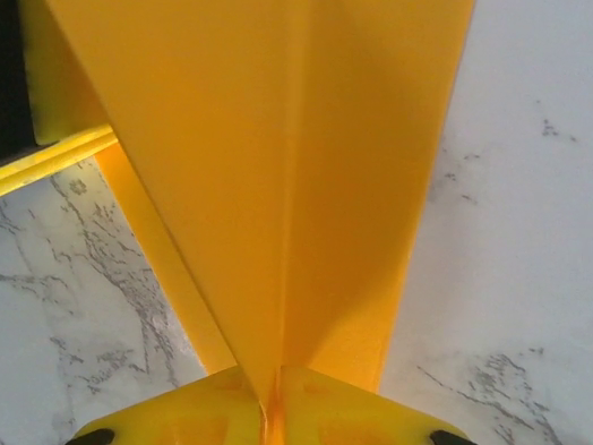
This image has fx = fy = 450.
Q1. Need depth of point (394, 195) from the camera. Answer in inches. Number only.
A1. 3.8

Q2. Work out how far point (61, 381) is from the camera's viewpoint. Answer in inches. Number only.
A2. 4.8

Q3. How far away does point (359, 169) sit from the point where this was shot? Answer in inches. Number only.
A3. 3.8

Q4. distance from camera to point (161, 314)? Answer in inches. Number only.
A4. 4.4

Q5. Can you tell how far point (387, 408) is from the camera? Answer in inches. Number only.
A5. 2.8

Q6. Which is at a greater distance from the camera, point (33, 404) or point (590, 299)?
A6. point (33, 404)

